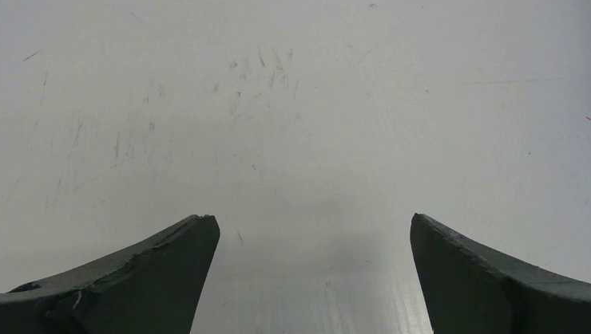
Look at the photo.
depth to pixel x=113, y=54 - 0.28 m.
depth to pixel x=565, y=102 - 0.25 m.
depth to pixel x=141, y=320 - 0.09 m.
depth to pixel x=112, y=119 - 0.26 m.
